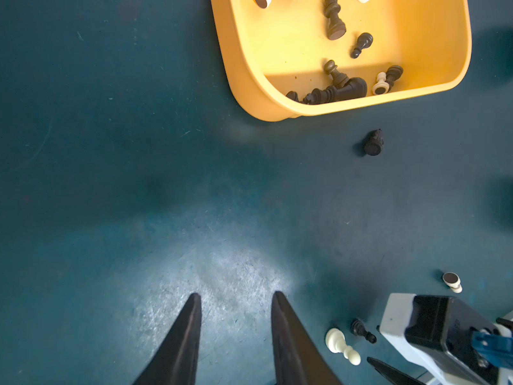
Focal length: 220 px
Question: Holding the gripper still, which way must the white pawn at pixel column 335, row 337 be shifted, left or right as the camera sees it, to end up at the gripper?
Answer: Left

Question: If I slice the image with a vertical cut through the gripper, which piece, left or right, would contain the white pawn?
Answer: Right

